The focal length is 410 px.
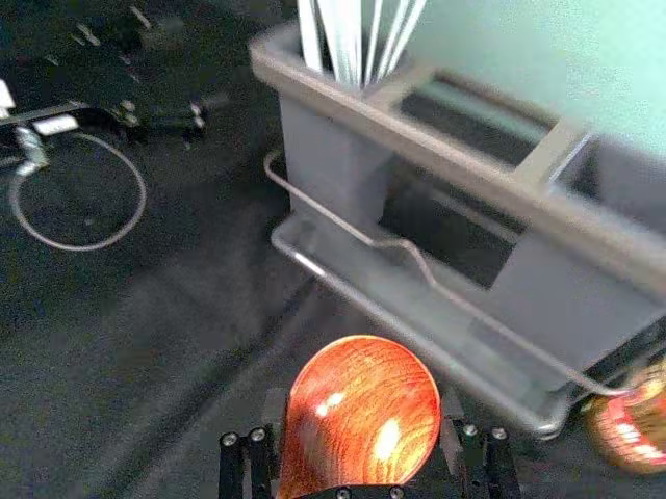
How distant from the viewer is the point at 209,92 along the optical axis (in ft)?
1.50

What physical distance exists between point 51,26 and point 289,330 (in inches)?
22.25

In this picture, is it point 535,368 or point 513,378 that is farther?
point 513,378

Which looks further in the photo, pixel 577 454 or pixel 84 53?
pixel 84 53

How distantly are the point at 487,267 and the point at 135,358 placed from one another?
0.888 feet

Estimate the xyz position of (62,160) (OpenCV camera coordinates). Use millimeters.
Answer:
(-258, -86, 388)

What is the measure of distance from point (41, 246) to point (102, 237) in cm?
4.8

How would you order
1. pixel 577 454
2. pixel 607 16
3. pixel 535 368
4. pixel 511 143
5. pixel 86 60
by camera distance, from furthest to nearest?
pixel 607 16, pixel 511 143, pixel 86 60, pixel 577 454, pixel 535 368

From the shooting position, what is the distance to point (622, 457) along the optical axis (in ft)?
0.74

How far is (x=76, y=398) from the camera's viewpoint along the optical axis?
263 mm

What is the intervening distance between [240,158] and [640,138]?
0.62 m

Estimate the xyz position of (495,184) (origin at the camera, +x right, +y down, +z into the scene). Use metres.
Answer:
(0.063, -0.025, 0.157)

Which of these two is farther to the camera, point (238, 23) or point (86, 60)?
point (238, 23)

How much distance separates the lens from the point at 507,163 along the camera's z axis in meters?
0.40

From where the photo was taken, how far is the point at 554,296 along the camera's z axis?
185 mm

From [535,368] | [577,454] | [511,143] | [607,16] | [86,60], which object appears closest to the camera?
[535,368]

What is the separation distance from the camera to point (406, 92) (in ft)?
0.61

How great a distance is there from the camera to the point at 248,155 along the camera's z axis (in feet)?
1.30

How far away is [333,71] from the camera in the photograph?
22.0 cm

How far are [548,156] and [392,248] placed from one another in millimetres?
167

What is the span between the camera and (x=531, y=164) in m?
0.16

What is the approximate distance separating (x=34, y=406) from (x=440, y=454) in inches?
10.10

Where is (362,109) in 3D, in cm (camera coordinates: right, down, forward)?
(1.3, -6.2, 17.9)
